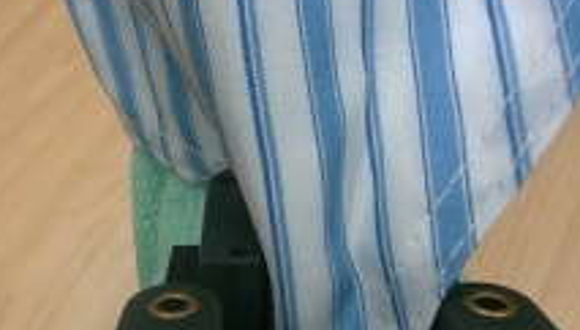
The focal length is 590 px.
Prompt: Estimate the distance between the camera and the spot at pixel (x=472, y=219). Tell me briefly.
Response: Looks like 3.0 inches.

Prompt: Tell me: the spot at pixel (x=567, y=230) or the spot at pixel (x=260, y=255), which is nearer the camera? Answer in a sentence.
Response: I'd say the spot at pixel (x=260, y=255).

Prompt: What is the direct line distance between the spot at pixel (x=260, y=255) and the spot at pixel (x=472, y=219)? Tell me briefly.
Response: Close to 1.1 inches.

